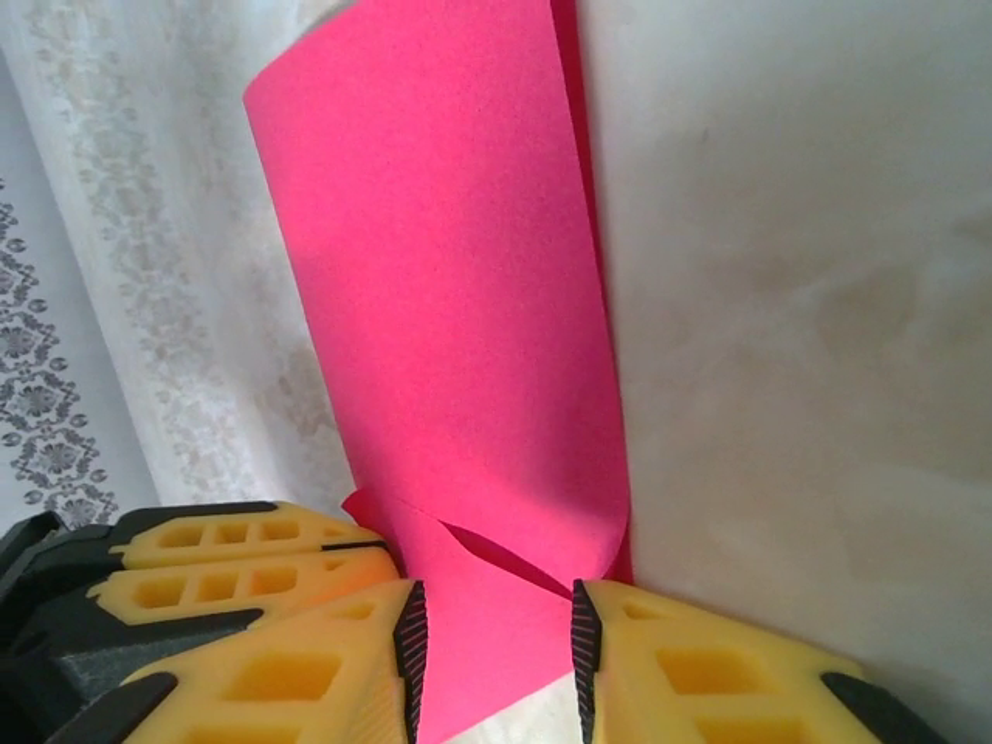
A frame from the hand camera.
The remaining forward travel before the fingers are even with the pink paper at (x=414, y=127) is 38 mm.
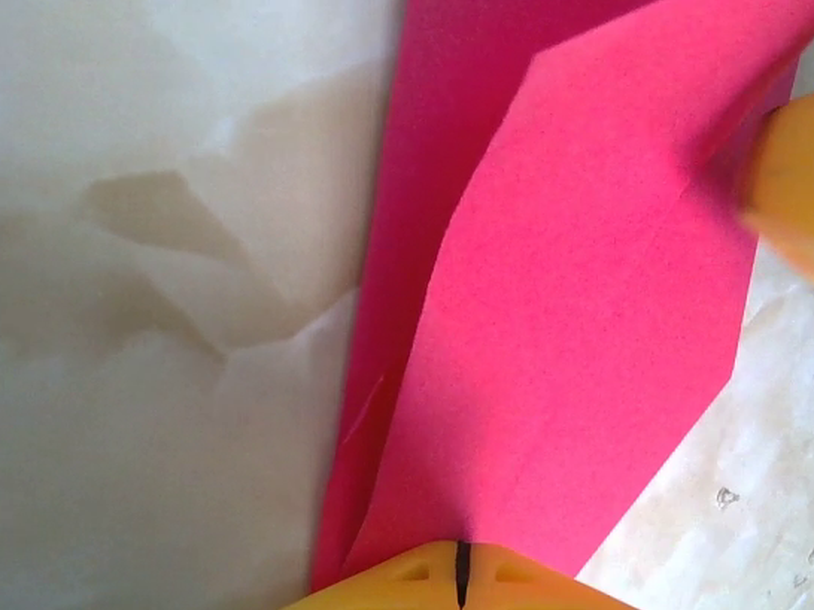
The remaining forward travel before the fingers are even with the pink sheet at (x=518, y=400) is 12 mm.
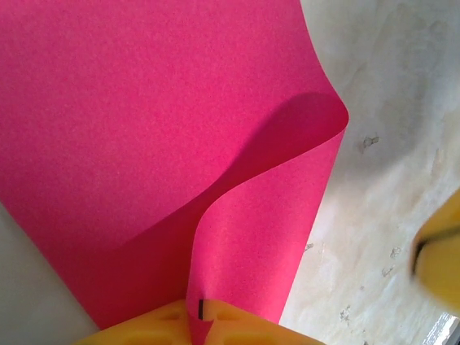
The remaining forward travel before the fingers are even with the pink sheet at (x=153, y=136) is 5 mm.
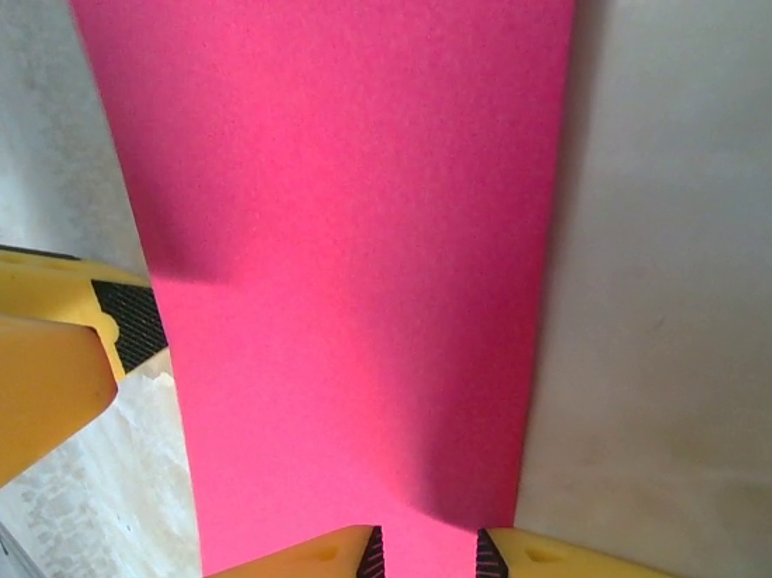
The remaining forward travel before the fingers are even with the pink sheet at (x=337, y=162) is 18 mm.
